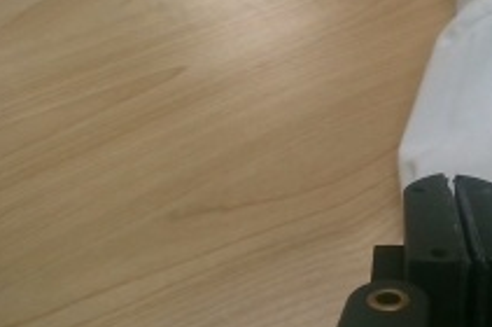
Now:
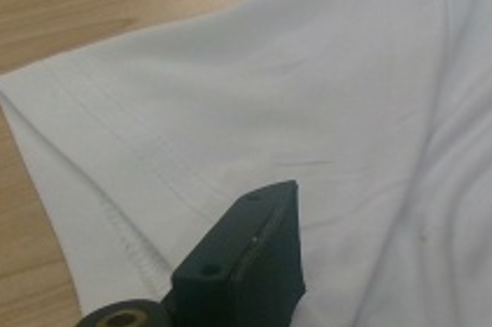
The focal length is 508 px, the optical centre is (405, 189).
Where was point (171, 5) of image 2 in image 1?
[213, 52]
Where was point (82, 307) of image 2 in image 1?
[167, 313]
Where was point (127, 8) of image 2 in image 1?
[176, 58]
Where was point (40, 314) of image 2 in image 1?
[134, 320]
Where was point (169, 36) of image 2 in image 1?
[213, 79]
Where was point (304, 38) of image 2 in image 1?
[328, 71]
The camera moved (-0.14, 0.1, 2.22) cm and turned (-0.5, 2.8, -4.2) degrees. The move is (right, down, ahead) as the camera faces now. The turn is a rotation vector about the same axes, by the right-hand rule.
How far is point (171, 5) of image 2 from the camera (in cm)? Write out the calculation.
Match in image 1: (213, 52)
Lens distortion: small
Corrected for the turn = (213, 52) rotated by (0.5, -2.8, 4.2) degrees = (195, 30)
Shift in y = 30 - 5 = 25 px
Pixels from centre = 30 - 189 = -159 px
Depth = (focal length * move down - pixels from centre * move ahead) / shift = (508 * 0.1 - (-159) * 2.22) / 25 = (50.8 - (-352.98)) / 25 = 403.78 / 25 = 16.2 cm
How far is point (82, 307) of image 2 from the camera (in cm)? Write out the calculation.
Match in image 1: (167, 313)
Lens distortion: small
Corrected for the turn = (167, 313) rotated by (0.5, -2.8, 4.2) degrees = (128, 292)
Shift in x = 128 - 82 = 46 px
Pixels from centre = 128 - 405 = -277 px
Depth = (focal length * move right - pixels from centre * move ahead) / shift = (508 * (-0.14) - (-277) * 2.22) / 46 = (-71.12 - (-614.94)) / 46 = 543.82 / 46 = 11.8 cm
